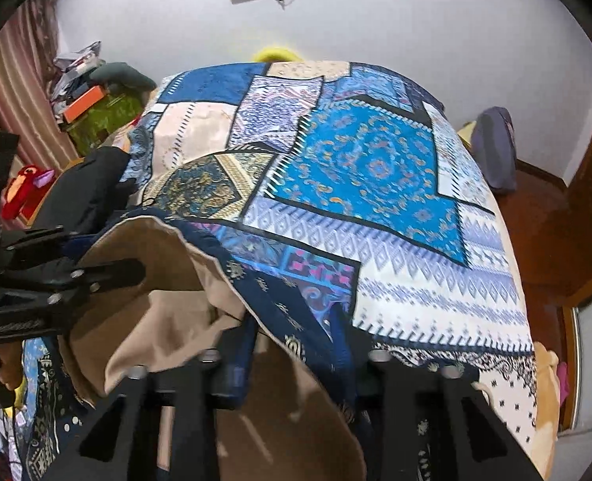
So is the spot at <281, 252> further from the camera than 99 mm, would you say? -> Yep
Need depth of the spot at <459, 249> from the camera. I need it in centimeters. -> 26.0
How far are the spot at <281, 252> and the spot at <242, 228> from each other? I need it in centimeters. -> 4.9
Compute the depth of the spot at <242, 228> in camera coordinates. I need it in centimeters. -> 24.5
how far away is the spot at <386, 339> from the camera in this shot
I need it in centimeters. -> 19.2
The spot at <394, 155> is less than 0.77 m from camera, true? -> Yep
